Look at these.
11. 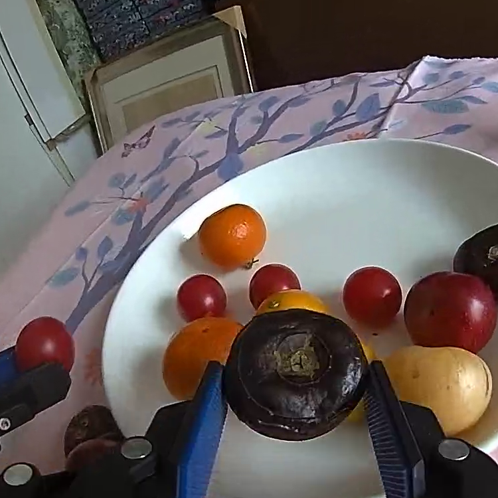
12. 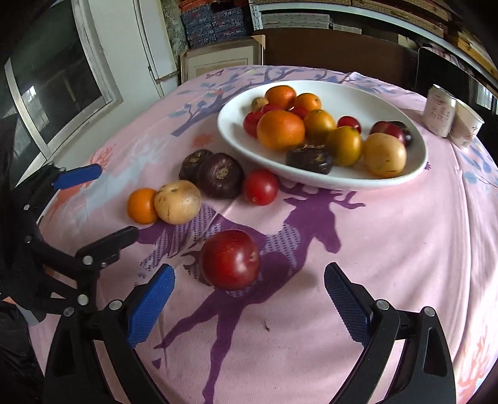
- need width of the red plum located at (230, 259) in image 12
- 1.5 inches
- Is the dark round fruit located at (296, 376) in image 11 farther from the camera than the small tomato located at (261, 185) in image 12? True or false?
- false
